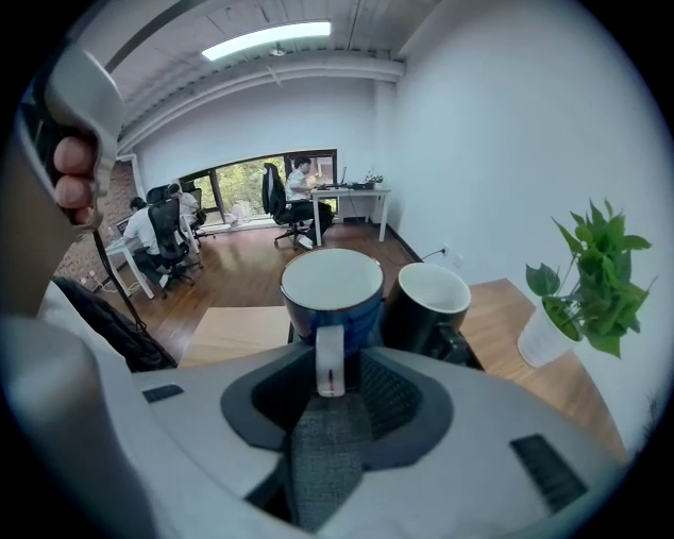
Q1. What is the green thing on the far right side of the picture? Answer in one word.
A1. Plant

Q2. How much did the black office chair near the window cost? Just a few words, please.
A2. Can't tell from the photo.

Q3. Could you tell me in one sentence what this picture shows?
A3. A fisheye view from a gripper shows two mugs and a potted plant on a wooden surface, with people working at desks in an office with a wooden floor behind them.

Q4. Say the depth of the black cup near x=428, y=306. Reply in plain English.
A4. Roughly 0.4 feet from the viewpoint.

